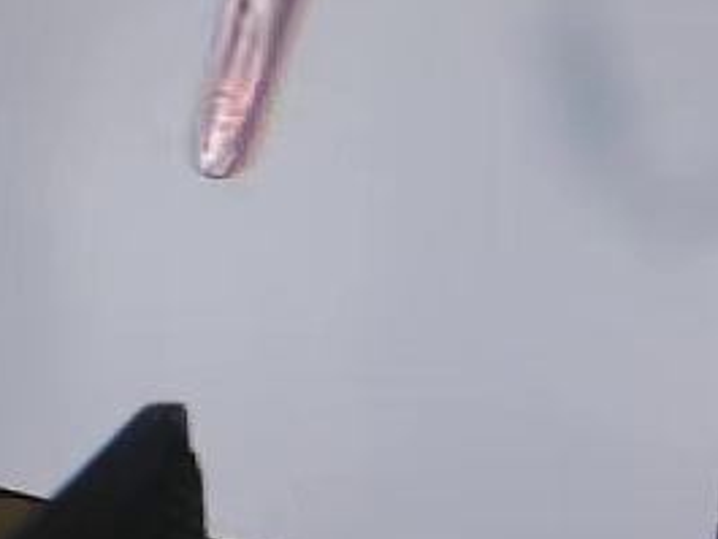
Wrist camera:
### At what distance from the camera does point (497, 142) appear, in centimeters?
31.8 centimeters from the camera.

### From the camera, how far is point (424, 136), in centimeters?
32.4 centimeters, roughly.

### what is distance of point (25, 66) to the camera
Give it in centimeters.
About 36.1 centimeters.

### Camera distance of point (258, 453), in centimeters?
The depth is 36.1 centimeters.

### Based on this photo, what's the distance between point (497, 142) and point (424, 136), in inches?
Estimated: 0.7 inches.

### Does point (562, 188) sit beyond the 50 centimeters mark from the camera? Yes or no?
No.

